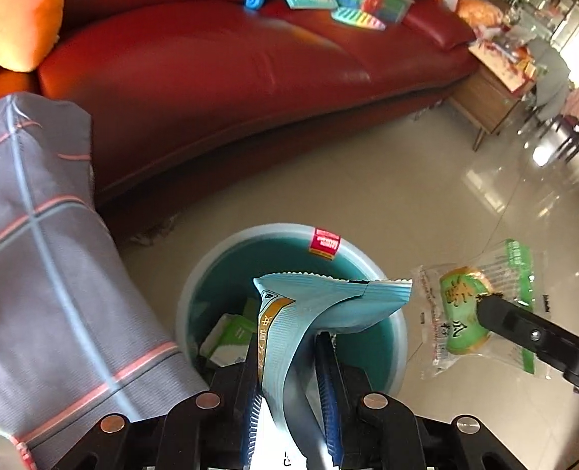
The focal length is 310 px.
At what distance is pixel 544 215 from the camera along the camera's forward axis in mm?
1446

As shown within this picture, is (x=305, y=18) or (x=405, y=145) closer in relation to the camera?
(x=305, y=18)

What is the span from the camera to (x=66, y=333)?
0.16m

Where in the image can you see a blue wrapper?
(297, 342)

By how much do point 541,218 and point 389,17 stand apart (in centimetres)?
140.6

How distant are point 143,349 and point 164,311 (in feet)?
1.71

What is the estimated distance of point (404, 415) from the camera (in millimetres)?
66

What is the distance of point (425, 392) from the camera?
701 millimetres

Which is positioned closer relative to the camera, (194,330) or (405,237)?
(194,330)

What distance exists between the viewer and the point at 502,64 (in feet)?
3.48

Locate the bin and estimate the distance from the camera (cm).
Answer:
(216, 262), 29.2 cm

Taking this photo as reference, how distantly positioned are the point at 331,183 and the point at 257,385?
3.104ft

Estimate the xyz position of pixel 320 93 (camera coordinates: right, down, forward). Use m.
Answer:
(0.067, -0.308, 0.623)

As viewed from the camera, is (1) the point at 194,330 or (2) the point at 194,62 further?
(2) the point at 194,62

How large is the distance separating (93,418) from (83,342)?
52mm

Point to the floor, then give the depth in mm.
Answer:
(473, 181), 1304 mm

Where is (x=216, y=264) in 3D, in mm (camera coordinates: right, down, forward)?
(-70, 28, 294)

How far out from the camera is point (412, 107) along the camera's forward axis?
1.12 m

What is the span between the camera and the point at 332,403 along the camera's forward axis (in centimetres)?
7.7

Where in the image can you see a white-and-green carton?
(229, 340)

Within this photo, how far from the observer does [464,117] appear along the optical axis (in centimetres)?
168.9
